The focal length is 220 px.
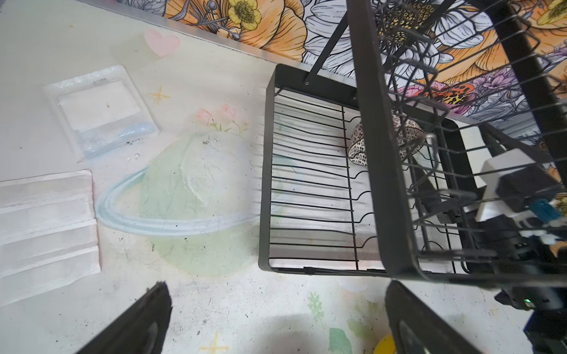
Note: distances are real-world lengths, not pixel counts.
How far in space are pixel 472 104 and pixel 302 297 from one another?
671 mm

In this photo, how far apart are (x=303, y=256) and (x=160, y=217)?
0.664ft

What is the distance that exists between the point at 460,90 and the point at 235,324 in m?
0.691

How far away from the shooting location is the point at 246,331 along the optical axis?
10.95 inches

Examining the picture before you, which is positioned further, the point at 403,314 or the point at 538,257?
the point at 538,257

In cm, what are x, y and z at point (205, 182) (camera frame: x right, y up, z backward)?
(-11.1, -0.7, -31.0)

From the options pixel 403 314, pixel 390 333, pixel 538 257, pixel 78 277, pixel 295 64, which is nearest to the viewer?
pixel 403 314

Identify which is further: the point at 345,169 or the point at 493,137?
the point at 345,169

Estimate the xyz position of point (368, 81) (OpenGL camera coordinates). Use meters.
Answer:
(0.049, 0.052, -0.127)

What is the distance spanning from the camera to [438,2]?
1.191ft

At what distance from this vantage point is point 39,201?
0.236 meters

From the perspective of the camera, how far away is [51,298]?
22.1 centimetres

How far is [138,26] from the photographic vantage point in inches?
13.34

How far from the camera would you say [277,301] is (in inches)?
11.88

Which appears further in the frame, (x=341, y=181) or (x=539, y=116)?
(x=341, y=181)

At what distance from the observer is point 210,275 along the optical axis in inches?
11.05

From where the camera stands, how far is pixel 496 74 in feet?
1.672

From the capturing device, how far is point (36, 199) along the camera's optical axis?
236 mm

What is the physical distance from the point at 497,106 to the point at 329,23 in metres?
0.564

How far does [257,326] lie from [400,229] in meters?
0.258

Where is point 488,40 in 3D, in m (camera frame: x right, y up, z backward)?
(0.401, 0.249, -0.431)

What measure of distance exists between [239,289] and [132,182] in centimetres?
18.8

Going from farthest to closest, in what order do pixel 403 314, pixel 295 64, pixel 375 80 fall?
pixel 295 64, pixel 375 80, pixel 403 314
